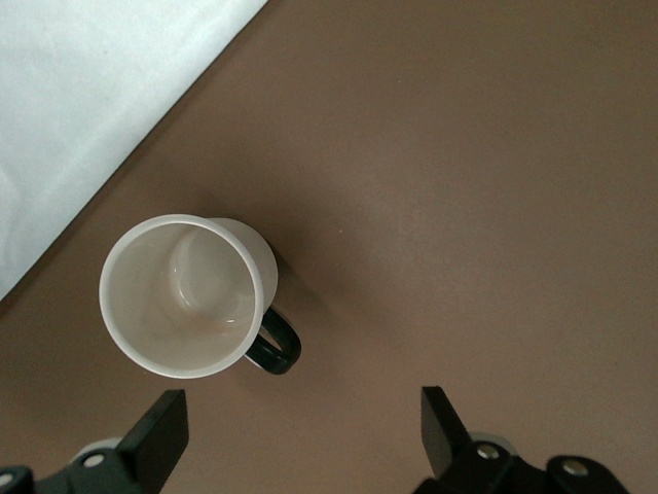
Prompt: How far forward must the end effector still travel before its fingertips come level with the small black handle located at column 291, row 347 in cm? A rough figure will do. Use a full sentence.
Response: Along the tool axis, the small black handle located at column 291, row 347 sits beyond the tool tip by 10 cm.

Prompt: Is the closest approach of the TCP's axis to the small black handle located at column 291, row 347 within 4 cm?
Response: Yes.

